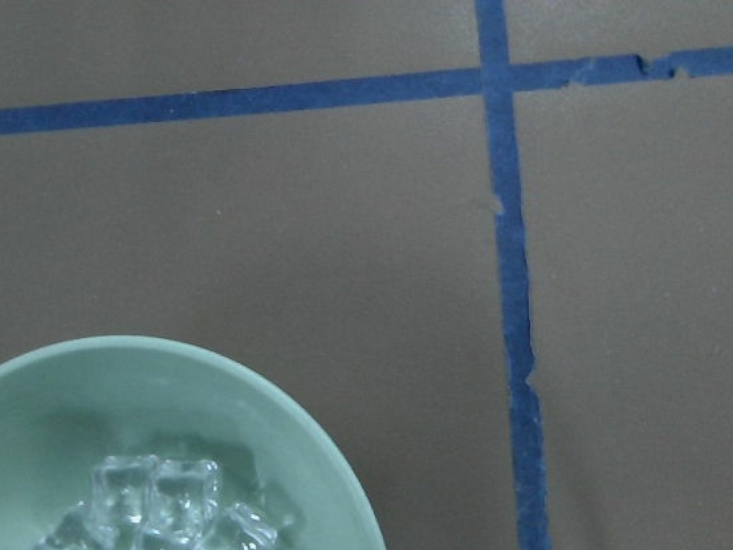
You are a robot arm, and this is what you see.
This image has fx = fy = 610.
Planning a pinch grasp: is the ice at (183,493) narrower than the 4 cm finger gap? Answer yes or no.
yes
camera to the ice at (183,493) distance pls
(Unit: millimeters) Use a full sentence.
The ice at (183,493) lies at roughly 196 mm from the camera.
